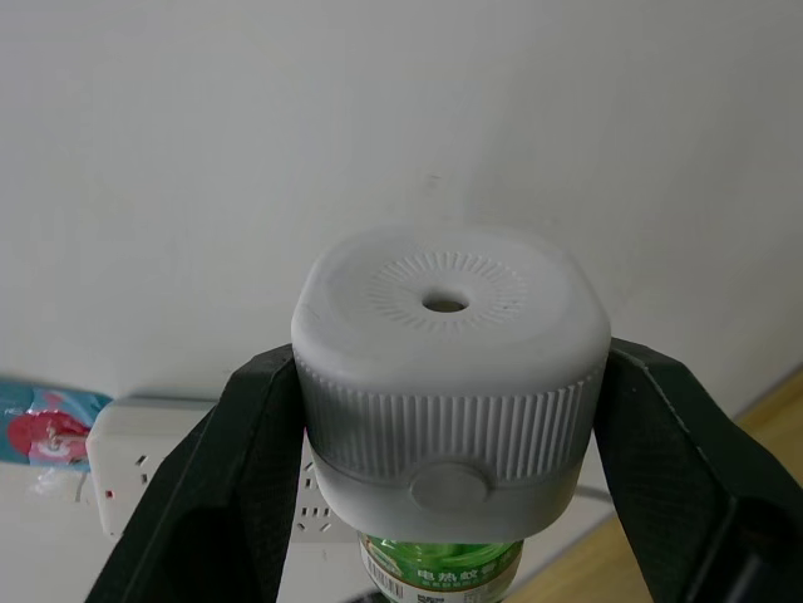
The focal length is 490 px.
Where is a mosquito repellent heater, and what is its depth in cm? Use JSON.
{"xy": [449, 357], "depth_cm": 7.2}
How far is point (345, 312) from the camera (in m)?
0.085
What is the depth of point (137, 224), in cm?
22.6
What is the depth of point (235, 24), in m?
0.181
